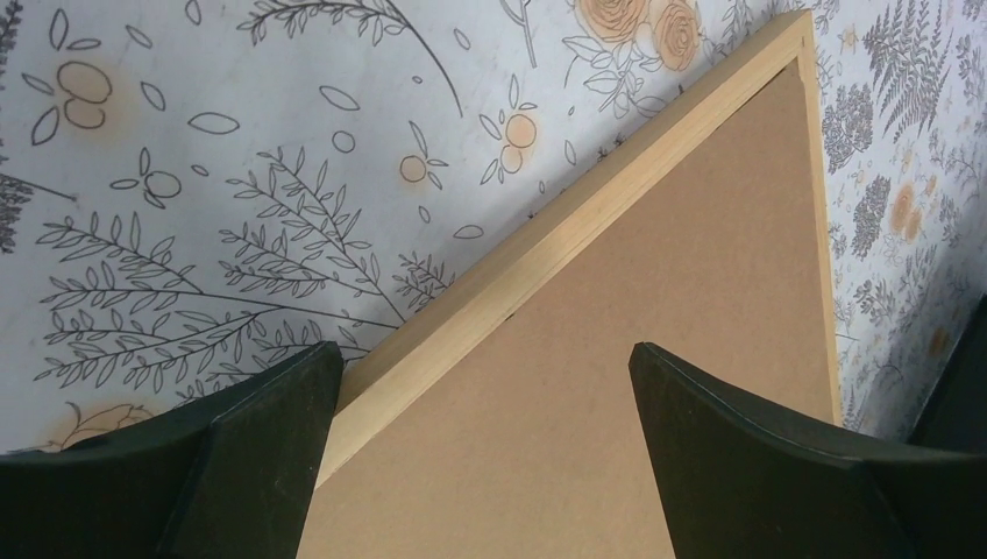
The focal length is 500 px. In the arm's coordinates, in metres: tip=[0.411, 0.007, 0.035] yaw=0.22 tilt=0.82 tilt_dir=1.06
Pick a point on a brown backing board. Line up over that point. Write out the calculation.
Brown backing board: at (502, 472)
Where the gripper would land: (461, 331)
Gap right in the picture ≈ 0.021 m
Gap up in the picture ≈ -0.066 m
Picture right, in the arm's axes = (cos(yaw), sin(yaw)) = (cos(0.22), sin(0.22)) = (0.976, 0.218)
Picture up, in the arm's axes = (-sin(yaw), cos(yaw)) = (-0.218, 0.976)
Move = gap right · picture right + gap up · picture up = 0.021 · (0.976, 0.218) + (-0.066) · (-0.218, 0.976) = (0.035, -0.060) m
Target = tip + move = (0.411, 0.007) + (0.035, -0.060) = (0.446, -0.053) m
Distance to move = √(0.035² + (-0.060)²) = 0.069 m
Lined up already (within 0.02 m)? 0.069 ≥ 0.02, so no
